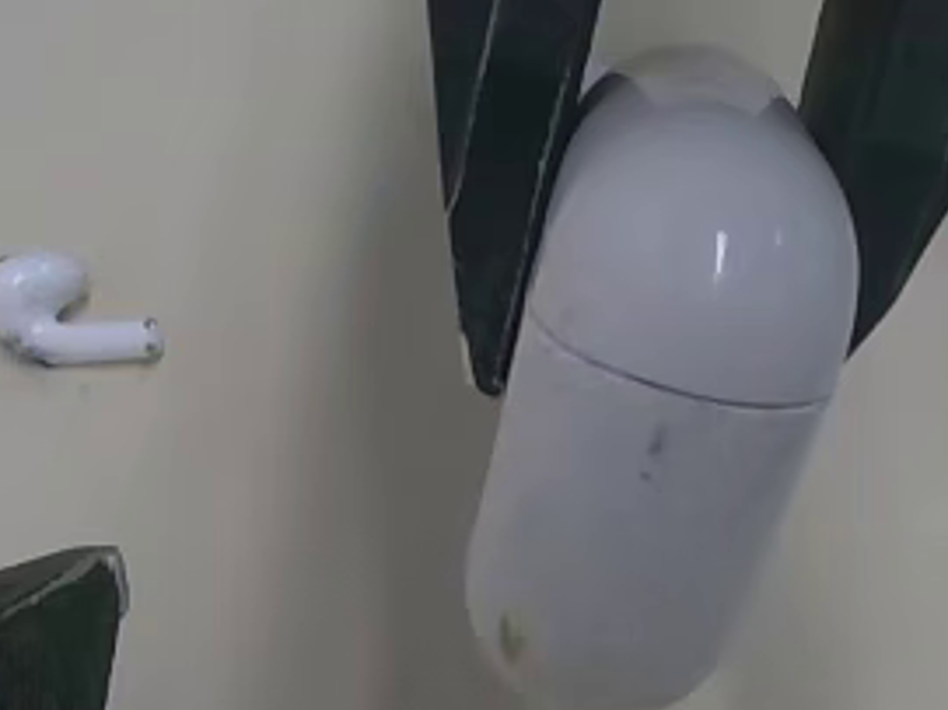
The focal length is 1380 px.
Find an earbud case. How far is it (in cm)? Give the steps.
Pixel: (648, 431)
Edge pixels: (515, 353), (817, 428)
Span in pixels = sqrt((817 - 515)^2 + (428 - 353)^2) = 311 px
Actual span ≈ 2.0 cm
Depth = focal length * actual span / span in pixels = 1380 * 2.0 / 311 = 8.9 cm
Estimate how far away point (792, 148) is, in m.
0.095
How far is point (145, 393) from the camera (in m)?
0.219
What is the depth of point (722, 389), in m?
0.083
